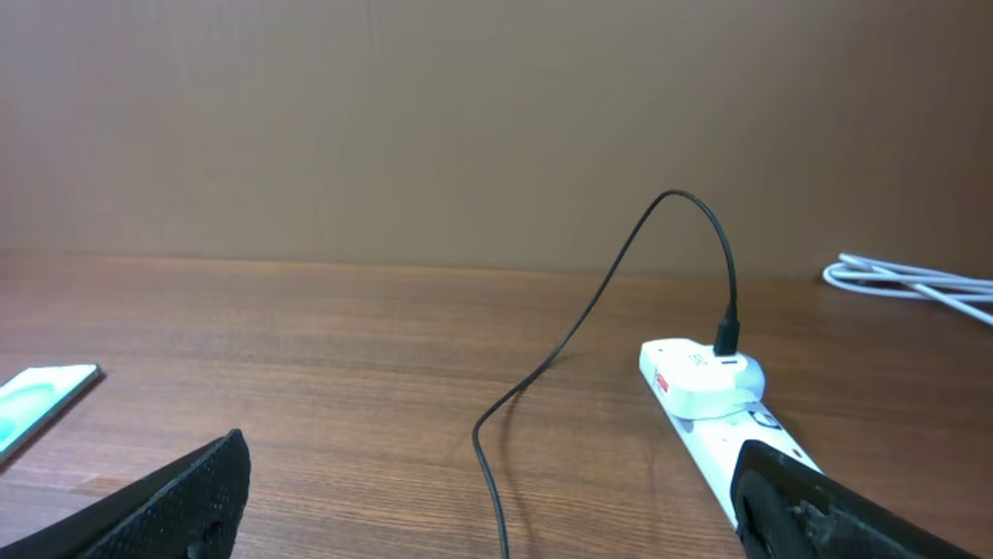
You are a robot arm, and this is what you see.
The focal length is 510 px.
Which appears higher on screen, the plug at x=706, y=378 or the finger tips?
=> The plug at x=706, y=378
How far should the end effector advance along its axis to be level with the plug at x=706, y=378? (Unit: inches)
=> 8.2 in
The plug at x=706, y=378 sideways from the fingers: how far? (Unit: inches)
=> Right: 5.6 in
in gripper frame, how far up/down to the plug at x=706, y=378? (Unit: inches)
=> Down: 5.1 in
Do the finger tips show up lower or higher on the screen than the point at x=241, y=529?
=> Higher
